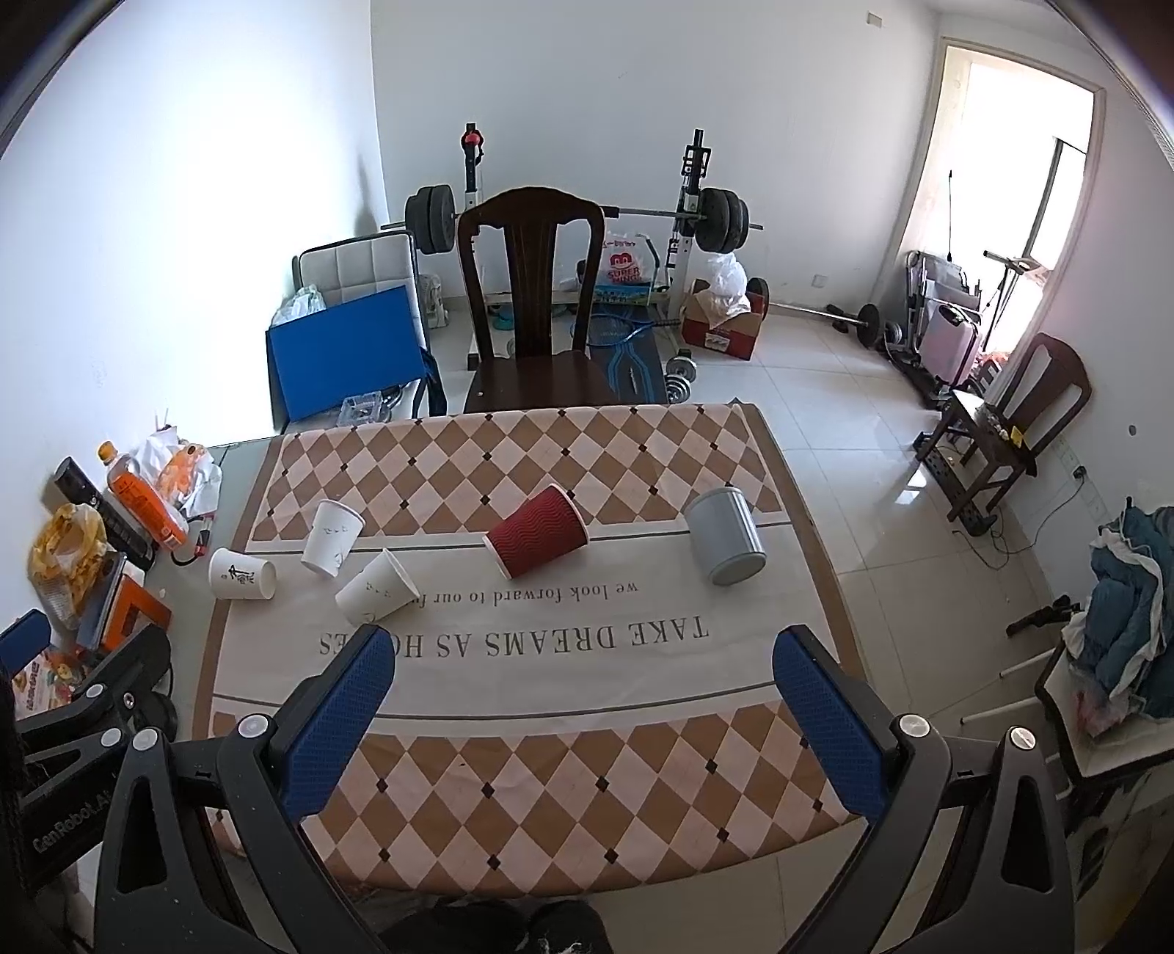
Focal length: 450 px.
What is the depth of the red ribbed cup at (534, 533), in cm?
52.3
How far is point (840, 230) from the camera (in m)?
2.026
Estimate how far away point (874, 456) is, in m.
1.747
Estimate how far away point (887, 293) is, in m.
2.244
